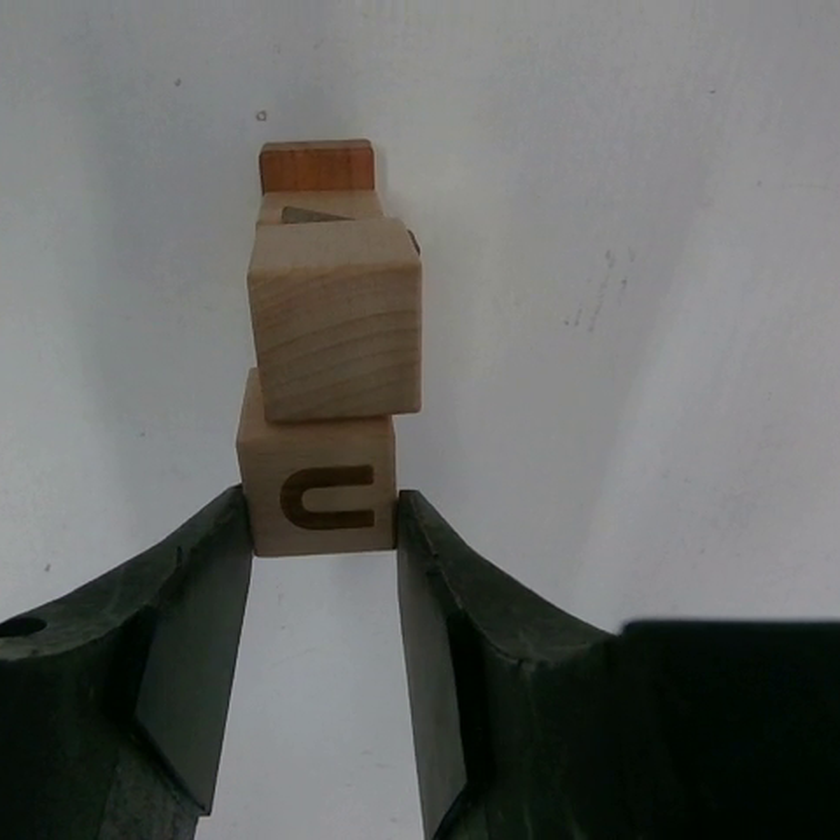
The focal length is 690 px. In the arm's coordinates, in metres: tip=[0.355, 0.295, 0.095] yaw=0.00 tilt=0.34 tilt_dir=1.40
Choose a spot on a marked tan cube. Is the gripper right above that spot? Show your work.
Marked tan cube: pixel (321, 480)
Where the gripper would land: (323, 501)
Gap right in the image ≈ -0.001 m
Gap up in the image ≈ 0.013 m
Image right, in the arm's axes = (cos(yaw), sin(yaw)) = (cos(0.00), sin(0.00)) = (1.000, 0.000)
Image up, in the arm's axes = (-sin(yaw), cos(yaw)) = (0.000, 1.000)
Move = gap right × image right + gap up × image up = -0.001 × (1.000, 0.000) + 0.013 × (0.000, 1.000) = (-0.001, 0.013) m
Target = tip + move = (0.355, 0.295) + (-0.001, 0.013) = (0.354, 0.308) m
Distance to move = √((-0.001)² + 0.013²) = 0.013 m
Lined up (within 0.02 m)? 0.013 < 0.02, so yes
